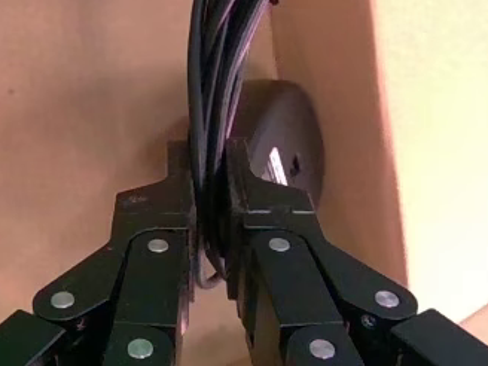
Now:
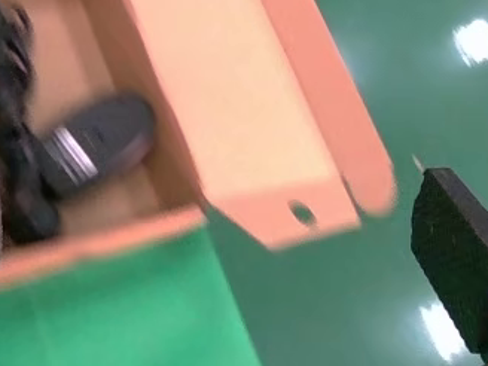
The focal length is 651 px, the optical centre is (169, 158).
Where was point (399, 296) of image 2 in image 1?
out of view
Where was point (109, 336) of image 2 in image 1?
out of view
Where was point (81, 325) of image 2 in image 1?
out of view
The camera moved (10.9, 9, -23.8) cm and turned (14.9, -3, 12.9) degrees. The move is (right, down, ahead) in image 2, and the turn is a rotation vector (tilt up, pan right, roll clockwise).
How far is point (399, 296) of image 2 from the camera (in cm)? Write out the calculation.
Match in image 1: out of view, so can't triangulate
Estimated depth ≈ 56.6 cm
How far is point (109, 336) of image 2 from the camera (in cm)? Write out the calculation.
Match in image 1: out of view, so can't triangulate
Estimated depth ≈ 44.0 cm
